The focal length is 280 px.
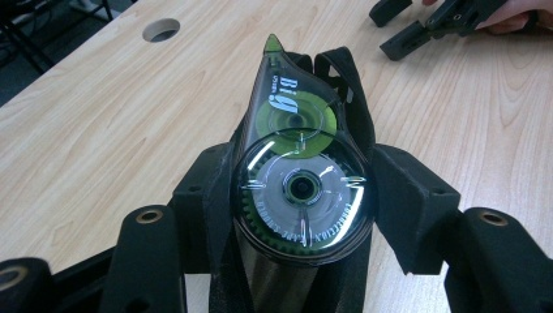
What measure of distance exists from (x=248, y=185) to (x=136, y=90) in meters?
0.271

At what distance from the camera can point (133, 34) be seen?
0.366 m

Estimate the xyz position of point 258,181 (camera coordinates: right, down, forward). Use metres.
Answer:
(-0.006, 0.008, 0.095)

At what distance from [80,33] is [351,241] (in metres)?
1.817

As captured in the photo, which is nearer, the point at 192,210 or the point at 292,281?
the point at 192,210

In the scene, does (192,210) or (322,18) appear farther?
(322,18)

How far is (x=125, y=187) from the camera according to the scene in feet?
0.800

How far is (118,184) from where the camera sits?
0.246 metres

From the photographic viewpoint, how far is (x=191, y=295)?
192 mm

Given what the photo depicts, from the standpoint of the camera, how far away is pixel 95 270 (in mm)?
66

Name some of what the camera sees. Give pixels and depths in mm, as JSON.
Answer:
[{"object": "correction tape roller", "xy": [296, 189], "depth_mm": 94}]

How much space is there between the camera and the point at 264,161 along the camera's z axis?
0.315 ft

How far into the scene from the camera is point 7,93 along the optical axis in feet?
4.153

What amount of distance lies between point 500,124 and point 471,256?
0.231m

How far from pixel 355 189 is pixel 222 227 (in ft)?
0.147

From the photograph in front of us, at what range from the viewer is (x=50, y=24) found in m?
1.514

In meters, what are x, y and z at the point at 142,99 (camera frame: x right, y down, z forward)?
(-0.142, -0.060, 0.299)

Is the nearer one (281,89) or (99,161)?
(281,89)
